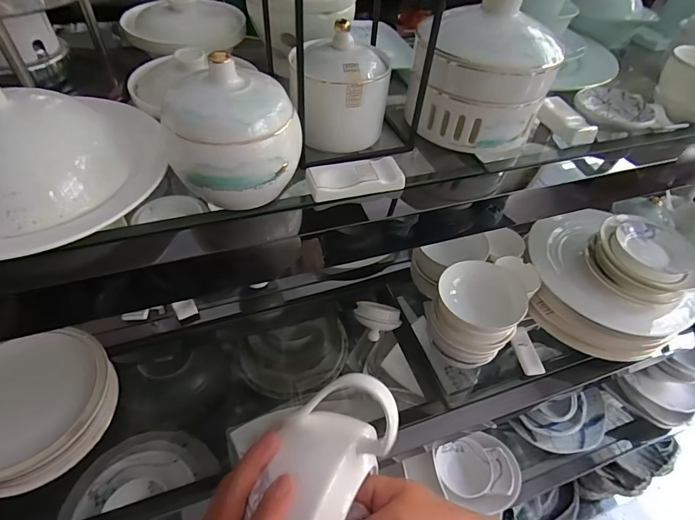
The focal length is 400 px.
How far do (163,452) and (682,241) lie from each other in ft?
3.28

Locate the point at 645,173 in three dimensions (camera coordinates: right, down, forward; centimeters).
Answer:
(142.6, -41.6, 192.5)

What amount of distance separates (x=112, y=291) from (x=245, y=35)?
148.6 cm

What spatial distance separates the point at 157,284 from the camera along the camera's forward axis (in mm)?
1832

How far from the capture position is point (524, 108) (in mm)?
389

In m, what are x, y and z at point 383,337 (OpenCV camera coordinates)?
(0.085, 0.186, 0.962)

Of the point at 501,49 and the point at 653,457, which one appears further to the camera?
the point at 653,457

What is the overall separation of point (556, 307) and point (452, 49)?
1.519 ft

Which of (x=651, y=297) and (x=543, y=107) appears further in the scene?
(x=651, y=297)

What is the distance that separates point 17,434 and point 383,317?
493 millimetres

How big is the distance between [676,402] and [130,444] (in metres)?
1.20

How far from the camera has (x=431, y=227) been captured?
2.07m

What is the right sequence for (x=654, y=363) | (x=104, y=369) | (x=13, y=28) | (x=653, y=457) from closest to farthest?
(x=13, y=28), (x=104, y=369), (x=654, y=363), (x=653, y=457)

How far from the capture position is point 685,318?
0.65 m

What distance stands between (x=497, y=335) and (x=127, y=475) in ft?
2.35

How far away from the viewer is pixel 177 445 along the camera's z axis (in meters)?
0.82

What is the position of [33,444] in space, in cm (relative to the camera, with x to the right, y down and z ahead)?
(-37.6, 22.1, 48.1)

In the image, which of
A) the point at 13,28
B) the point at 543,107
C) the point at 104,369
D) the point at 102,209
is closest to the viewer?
the point at 102,209

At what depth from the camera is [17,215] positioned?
0.27 m

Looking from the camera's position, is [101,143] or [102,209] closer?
[102,209]

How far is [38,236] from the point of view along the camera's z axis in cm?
27.3

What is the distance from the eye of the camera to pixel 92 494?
72.4cm

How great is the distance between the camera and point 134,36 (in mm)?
455
